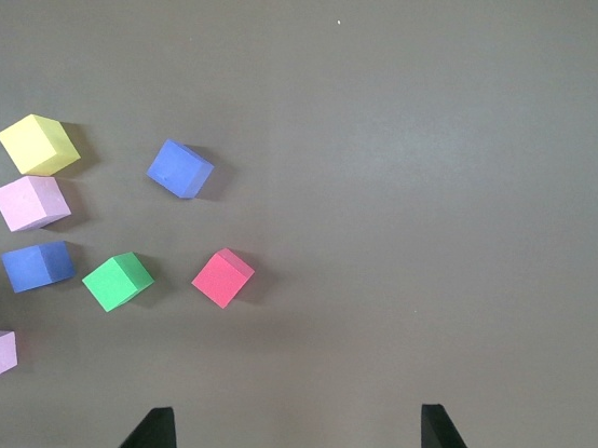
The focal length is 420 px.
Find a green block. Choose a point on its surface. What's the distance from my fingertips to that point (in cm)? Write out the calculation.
Where the fingertips would meet: at (298, 412), depth ≈ 16.4 cm
Green block: at (121, 277), depth ≈ 60.8 cm
Ahead = object depth - fingertip depth = 60.8 - 16.4 = 44.4 cm
Right of the fingertips ≈ -28.9 cm
Down from the fingertips ≈ -3.5 cm
Total distance = √(ahead² + right² + down²) = √(44.4² + (-28.9)² + (-3.5)²) = 53.1 cm
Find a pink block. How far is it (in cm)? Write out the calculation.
Position in the image: (29, 202)
Opposite edges: (20, 178), (41, 225)
Span in the image = √((41 - 20)² + (225 - 178)²) = 51 px
Actual span ≈ 7.2 cm
Distance = focal length · actual span / span in the image = 420 · 7.2 / 51 = 59.3 cm
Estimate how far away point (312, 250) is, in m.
0.66
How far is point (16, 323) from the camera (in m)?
0.69
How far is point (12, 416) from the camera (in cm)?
71.0
